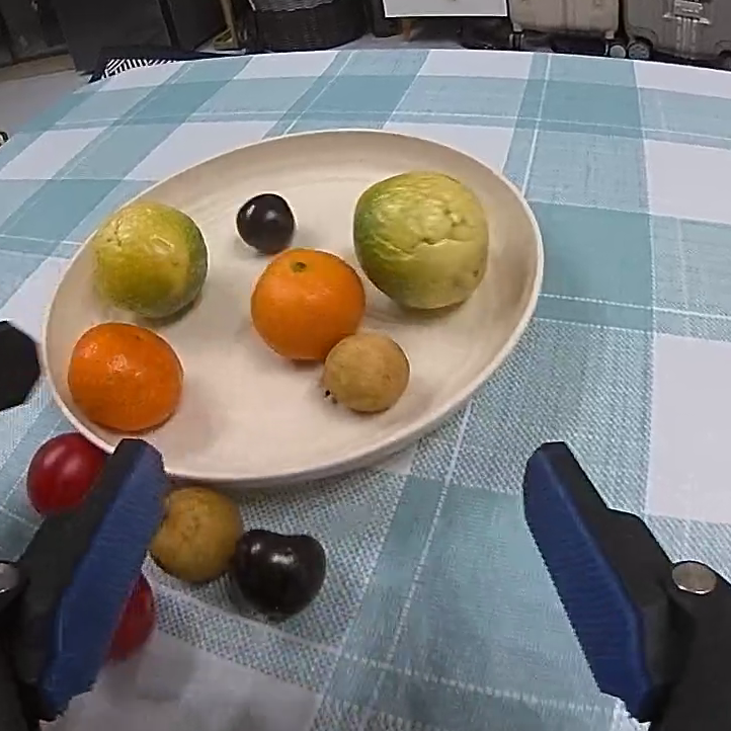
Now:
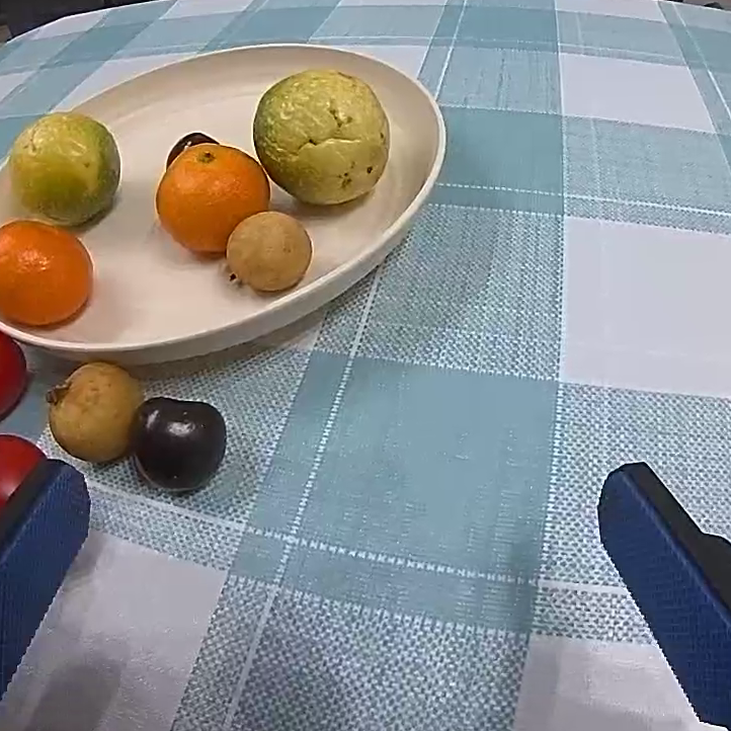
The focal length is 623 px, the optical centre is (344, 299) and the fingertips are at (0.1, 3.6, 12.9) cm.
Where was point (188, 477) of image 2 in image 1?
[286, 603]
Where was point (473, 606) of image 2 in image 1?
out of view
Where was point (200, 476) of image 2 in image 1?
[299, 602]
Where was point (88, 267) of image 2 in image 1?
[178, 373]
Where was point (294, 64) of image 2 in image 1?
[386, 154]
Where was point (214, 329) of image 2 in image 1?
[314, 467]
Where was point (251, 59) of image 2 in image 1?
[340, 143]
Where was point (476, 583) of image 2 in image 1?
[557, 711]
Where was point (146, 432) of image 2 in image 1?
[246, 561]
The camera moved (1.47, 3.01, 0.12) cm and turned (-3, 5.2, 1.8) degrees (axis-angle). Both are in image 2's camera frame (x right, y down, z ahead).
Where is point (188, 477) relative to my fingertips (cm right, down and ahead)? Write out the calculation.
In image 1: (286, 603)
Lens distortion: too large to triangulate
Depth ≈ 15.9 cm
Right of the camera ≈ -4.2 cm
Down from the camera ≈ 4.8 cm
From the fingertips = (right, down, depth) - fingertips = (-4.2, 4.8, 15.9) - (0.1, 3.6, 12.9) = (-4.3, 1.2, 3.0) cm
If I closed now, would that point be between the fingertips? no
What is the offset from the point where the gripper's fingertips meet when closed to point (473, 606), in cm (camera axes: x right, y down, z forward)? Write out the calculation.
In image 1: out of view, so can't triangulate
Depth ≈ 13.6 cm
Right of the camera ≈ 3.1 cm
Down from the camera ≈ 7.5 cm
From the fingertips = (right, down, depth) - fingertips = (3.1, 7.5, 13.6) - (0.1, 3.6, 12.9) = (3.0, 3.9, 0.7) cm
If I closed now, would that point be between the fingertips? no
